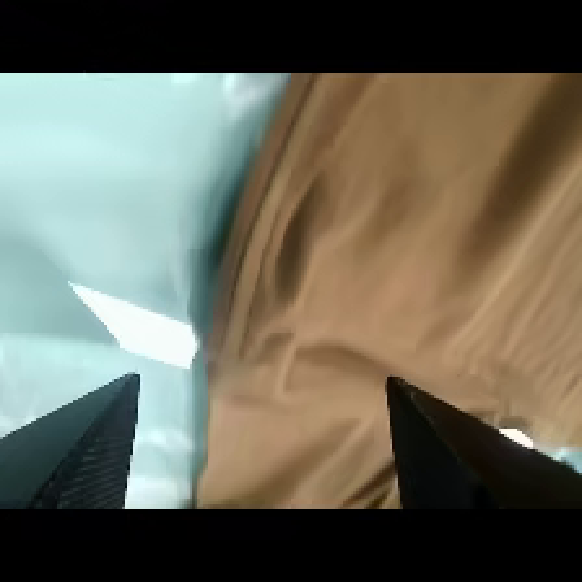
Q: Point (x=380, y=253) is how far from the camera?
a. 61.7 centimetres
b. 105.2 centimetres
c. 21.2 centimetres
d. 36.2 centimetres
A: c
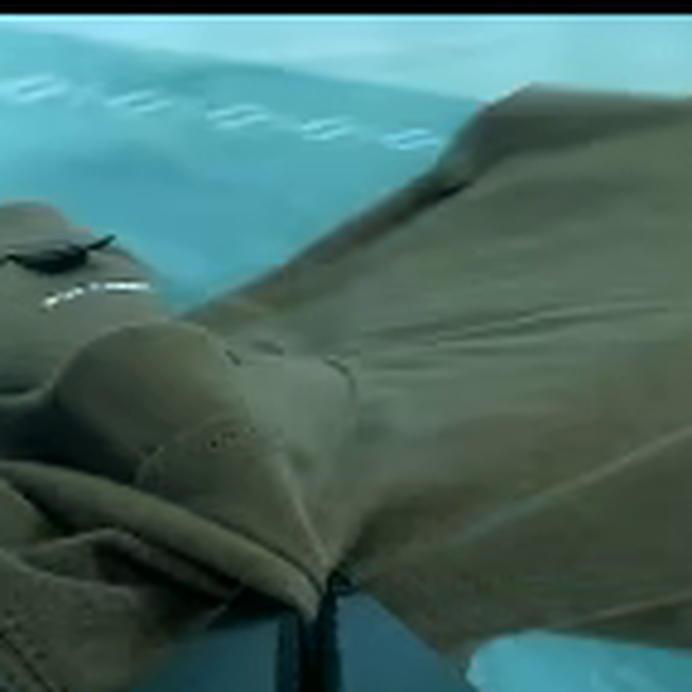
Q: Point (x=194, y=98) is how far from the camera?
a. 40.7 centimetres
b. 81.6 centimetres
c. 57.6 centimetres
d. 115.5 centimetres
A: a
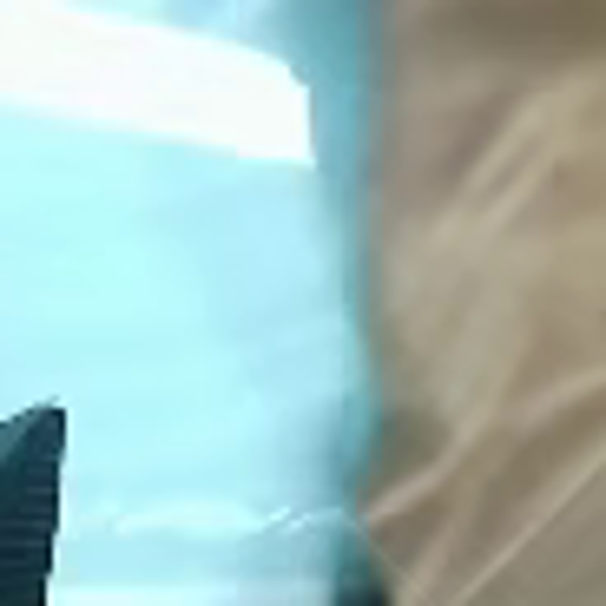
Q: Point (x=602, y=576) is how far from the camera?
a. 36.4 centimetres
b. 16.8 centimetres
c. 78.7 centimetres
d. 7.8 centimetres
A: a
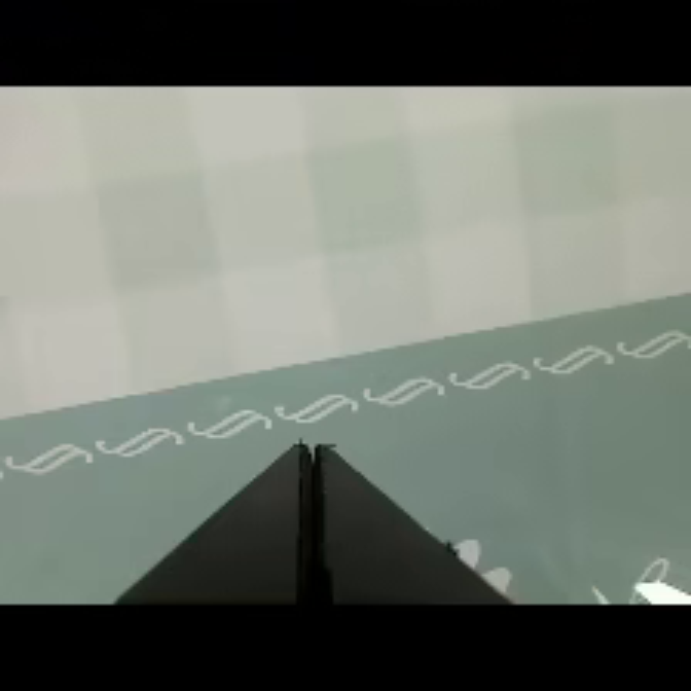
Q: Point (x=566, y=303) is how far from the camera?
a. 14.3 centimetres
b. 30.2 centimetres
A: b
